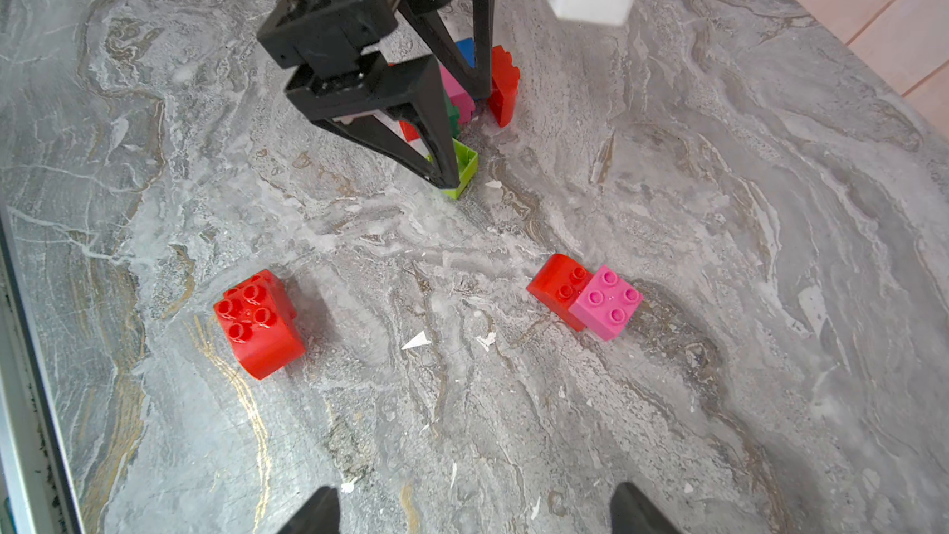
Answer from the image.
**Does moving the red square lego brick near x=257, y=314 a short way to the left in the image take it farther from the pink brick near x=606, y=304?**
Yes.

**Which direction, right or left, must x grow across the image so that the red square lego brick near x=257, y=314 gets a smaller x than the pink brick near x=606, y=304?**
Right.

